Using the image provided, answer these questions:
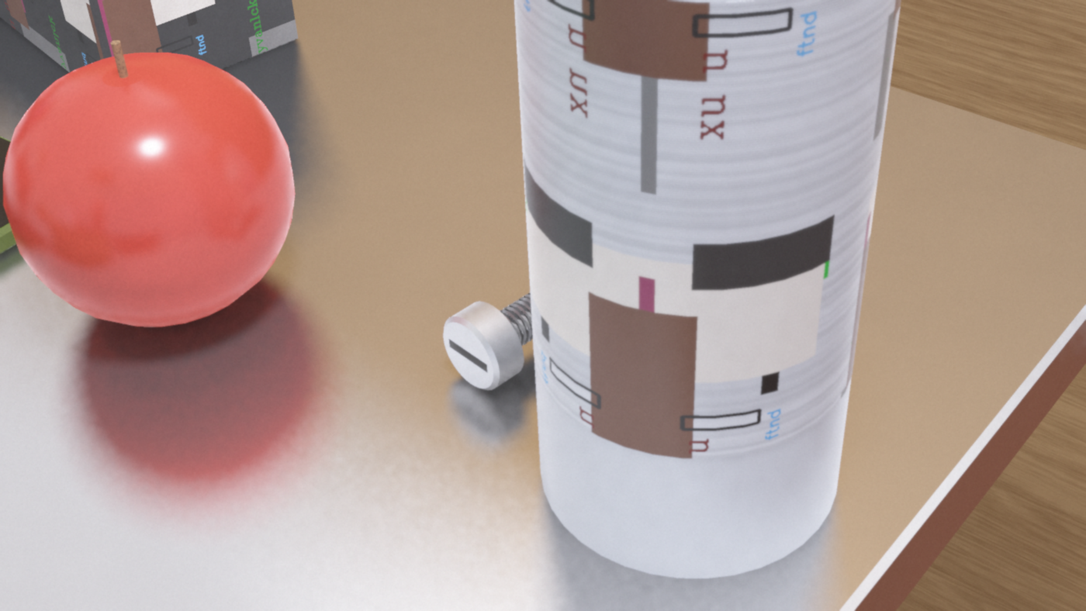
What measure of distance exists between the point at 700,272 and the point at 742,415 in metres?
0.041

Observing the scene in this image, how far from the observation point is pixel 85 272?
381mm

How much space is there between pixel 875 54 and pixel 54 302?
0.270m

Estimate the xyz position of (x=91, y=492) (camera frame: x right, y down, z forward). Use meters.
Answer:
(-0.116, 0.048, 0.368)

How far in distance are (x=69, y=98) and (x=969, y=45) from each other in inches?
14.18

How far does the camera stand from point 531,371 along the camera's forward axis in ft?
1.308

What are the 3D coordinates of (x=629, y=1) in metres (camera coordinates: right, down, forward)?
(0.015, -0.053, 0.249)

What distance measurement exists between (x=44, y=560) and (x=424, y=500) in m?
0.094

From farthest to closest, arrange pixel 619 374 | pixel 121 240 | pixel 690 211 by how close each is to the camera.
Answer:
pixel 121 240 > pixel 619 374 > pixel 690 211

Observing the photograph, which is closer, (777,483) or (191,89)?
(777,483)

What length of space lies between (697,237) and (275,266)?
0.200 meters

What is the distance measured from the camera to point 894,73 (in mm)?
607

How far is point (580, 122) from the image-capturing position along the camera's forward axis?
10.69 inches

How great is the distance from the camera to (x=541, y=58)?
0.272m

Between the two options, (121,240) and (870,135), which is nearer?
(870,135)

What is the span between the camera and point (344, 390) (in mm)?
396

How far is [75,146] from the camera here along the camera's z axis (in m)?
0.373

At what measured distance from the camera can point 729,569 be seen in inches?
13.29

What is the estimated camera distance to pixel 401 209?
0.463 metres

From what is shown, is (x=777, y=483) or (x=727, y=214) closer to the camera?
(x=727, y=214)

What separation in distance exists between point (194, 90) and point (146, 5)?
135mm

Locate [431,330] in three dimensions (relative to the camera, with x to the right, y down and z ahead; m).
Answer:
(-0.032, 0.007, 0.414)

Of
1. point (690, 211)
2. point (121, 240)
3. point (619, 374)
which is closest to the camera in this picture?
point (690, 211)
